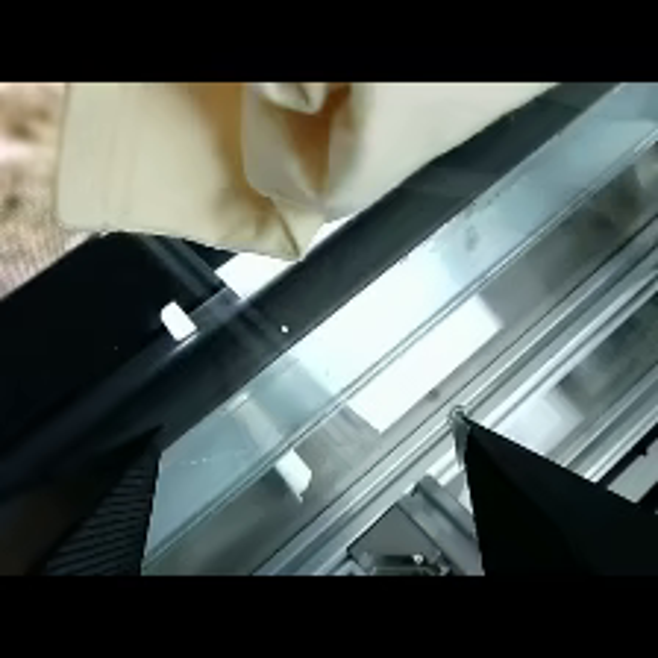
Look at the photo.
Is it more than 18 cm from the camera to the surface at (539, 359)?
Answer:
Yes.
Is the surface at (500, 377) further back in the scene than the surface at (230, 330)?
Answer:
Yes.
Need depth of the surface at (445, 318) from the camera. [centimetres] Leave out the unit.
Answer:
29.2
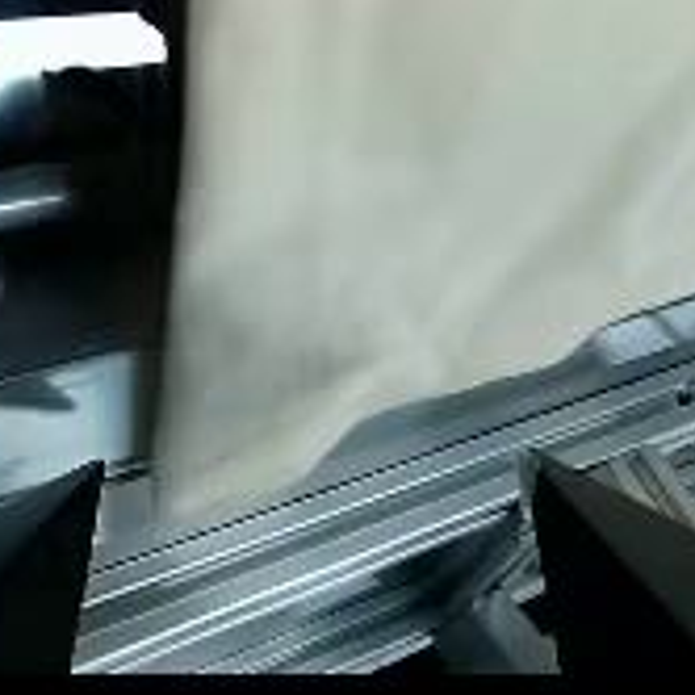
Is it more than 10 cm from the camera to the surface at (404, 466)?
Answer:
Yes.
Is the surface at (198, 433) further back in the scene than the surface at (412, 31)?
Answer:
Yes.
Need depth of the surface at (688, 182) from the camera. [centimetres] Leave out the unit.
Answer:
24.2
